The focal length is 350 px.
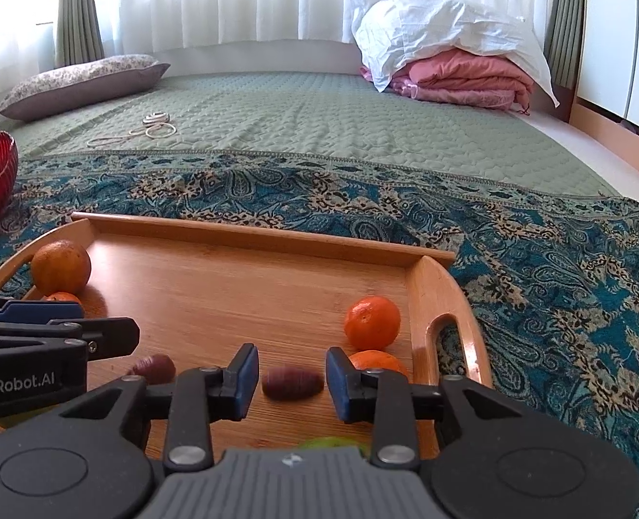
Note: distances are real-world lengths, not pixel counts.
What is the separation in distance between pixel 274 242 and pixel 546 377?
245mm

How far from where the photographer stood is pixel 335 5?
1205mm

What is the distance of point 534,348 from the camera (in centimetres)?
24.0

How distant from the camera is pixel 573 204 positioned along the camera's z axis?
1.578ft

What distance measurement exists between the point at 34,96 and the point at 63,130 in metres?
0.409

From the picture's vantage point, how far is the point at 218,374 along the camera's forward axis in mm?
95

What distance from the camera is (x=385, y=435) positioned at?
6.5 centimetres

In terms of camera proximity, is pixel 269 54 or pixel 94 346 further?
pixel 269 54

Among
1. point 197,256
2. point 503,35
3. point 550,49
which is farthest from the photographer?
point 550,49

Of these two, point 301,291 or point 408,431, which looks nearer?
point 408,431

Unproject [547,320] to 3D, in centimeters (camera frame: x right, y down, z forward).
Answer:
(19.8, 5.1, 26.2)

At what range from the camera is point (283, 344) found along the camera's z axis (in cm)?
22.6

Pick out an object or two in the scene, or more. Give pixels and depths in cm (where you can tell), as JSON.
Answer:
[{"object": "tray", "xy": [260, 232], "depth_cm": 30.1}, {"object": "pillow", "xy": [81, 82], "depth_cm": 92.9}, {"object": "coiled cord", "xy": [153, 125]}]

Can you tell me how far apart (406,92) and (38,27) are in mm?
1571

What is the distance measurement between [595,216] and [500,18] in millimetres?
956

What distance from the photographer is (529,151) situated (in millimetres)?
697

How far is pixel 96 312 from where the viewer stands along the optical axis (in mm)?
231

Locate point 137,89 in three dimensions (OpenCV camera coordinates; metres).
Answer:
(-0.638, -0.615, 1.064)
